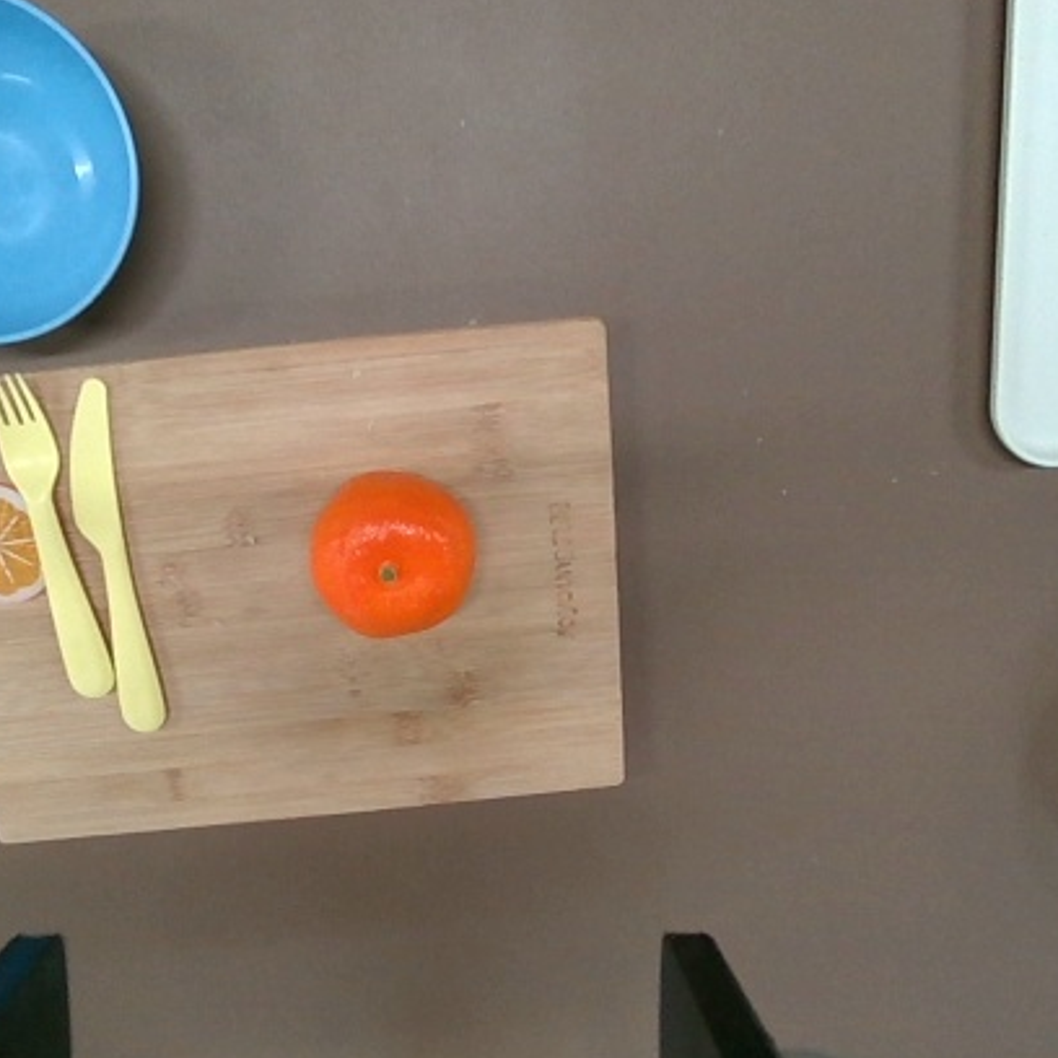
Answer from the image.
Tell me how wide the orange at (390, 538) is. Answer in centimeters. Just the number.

7.1

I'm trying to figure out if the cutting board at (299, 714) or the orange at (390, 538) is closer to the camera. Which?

orange

